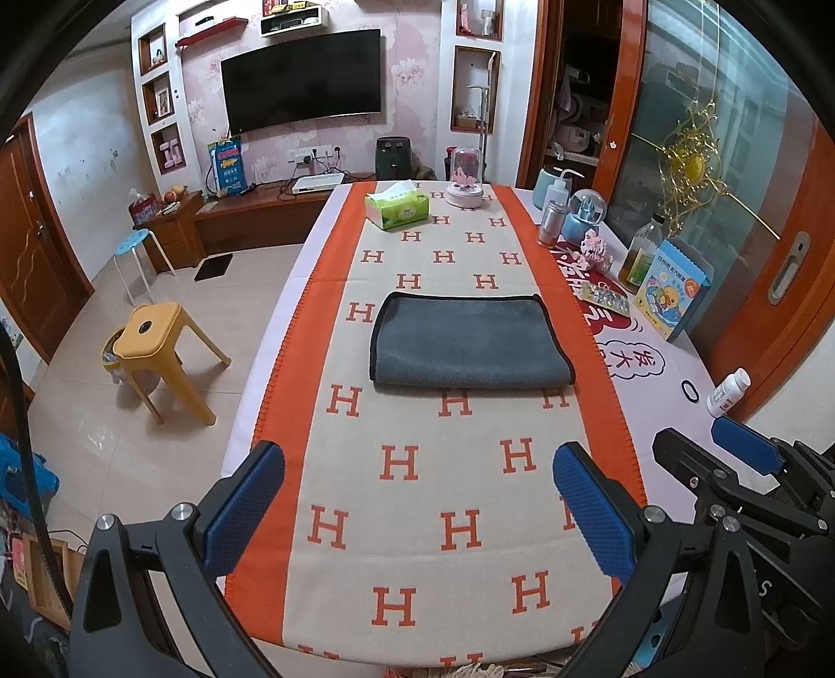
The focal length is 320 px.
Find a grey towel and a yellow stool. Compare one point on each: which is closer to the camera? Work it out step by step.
Grey towel: pixel (439, 342), depth ≈ 49.0 cm
Yellow stool: pixel (146, 344), depth ≈ 87.7 cm
Compare the depths: 49.0 < 87.7
Closer: grey towel
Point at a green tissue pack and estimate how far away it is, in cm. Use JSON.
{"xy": [392, 208], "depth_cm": 69.8}
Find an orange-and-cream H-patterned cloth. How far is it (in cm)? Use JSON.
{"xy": [418, 535], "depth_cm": 31.6}
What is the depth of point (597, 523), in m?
0.07
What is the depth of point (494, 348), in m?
0.48
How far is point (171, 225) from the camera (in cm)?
165.2
